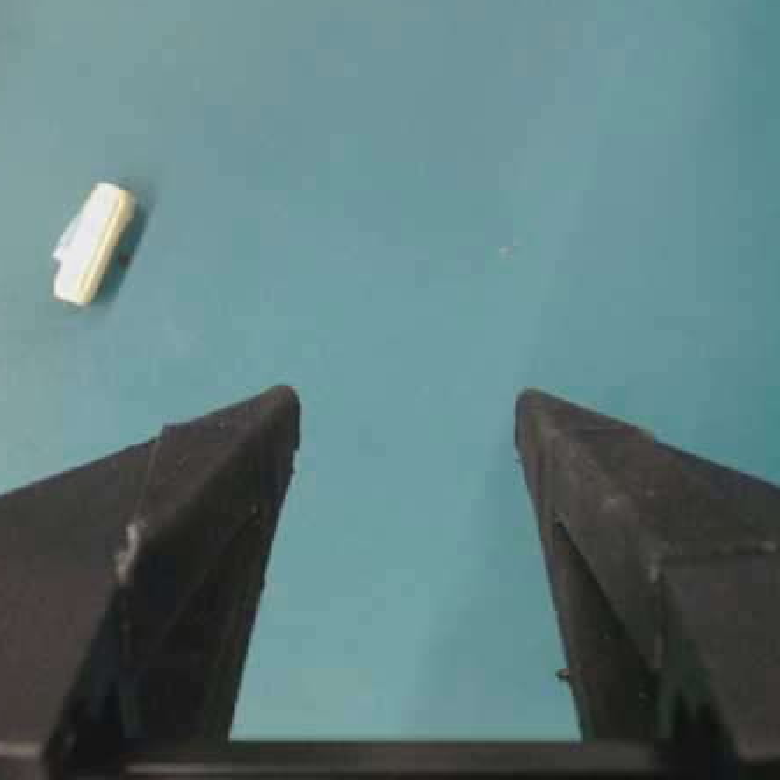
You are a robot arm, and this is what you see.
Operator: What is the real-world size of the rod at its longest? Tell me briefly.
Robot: The actual length of the rod is close to 0.025 m.
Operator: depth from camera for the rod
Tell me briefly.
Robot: The rod appears at a camera distance of 0.219 m.
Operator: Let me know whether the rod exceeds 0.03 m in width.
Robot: No
